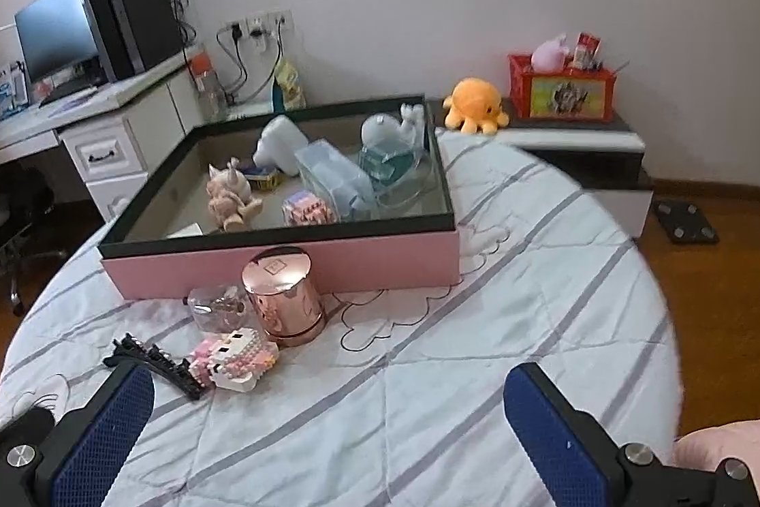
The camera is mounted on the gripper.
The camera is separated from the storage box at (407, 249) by 0.269 m.
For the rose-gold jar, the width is 0.039 m.
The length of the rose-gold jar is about 0.065 m.
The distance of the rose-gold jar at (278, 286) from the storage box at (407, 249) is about 0.086 m.
